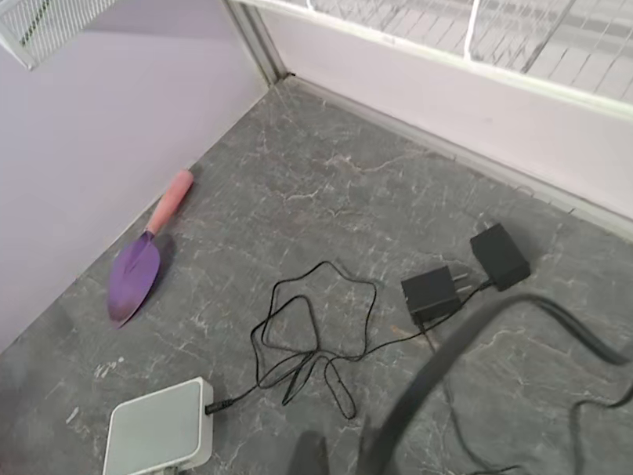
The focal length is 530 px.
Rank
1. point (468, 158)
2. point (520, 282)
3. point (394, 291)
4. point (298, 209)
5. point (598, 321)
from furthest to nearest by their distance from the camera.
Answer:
point (298, 209) > point (468, 158) > point (394, 291) > point (520, 282) > point (598, 321)

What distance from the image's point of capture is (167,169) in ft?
2.662

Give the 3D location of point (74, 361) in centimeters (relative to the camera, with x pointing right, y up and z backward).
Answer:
(-28.3, -13.3, -66.1)

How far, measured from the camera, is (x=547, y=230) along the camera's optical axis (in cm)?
52.0

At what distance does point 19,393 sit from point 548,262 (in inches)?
24.01

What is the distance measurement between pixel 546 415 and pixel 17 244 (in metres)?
0.646

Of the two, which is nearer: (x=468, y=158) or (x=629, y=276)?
(x=629, y=276)

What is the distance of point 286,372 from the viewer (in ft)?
1.768

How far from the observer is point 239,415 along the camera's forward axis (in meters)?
0.543

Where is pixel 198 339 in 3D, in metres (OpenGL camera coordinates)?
(-0.128, -0.102, -0.609)

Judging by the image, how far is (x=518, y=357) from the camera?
0.472 metres

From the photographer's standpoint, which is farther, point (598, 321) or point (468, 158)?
point (468, 158)

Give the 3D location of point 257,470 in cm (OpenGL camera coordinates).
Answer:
(-5.1, -19.2, -50.9)

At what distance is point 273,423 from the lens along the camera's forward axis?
526 millimetres

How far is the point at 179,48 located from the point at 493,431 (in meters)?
0.601

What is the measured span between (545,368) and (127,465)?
0.392 meters

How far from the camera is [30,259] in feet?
2.400

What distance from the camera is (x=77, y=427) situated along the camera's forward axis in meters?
0.609

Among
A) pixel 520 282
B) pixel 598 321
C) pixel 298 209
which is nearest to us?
pixel 598 321

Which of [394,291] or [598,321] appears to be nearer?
[598,321]

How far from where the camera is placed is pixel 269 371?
0.547 metres

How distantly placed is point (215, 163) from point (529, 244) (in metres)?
0.445

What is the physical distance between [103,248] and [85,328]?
147 millimetres
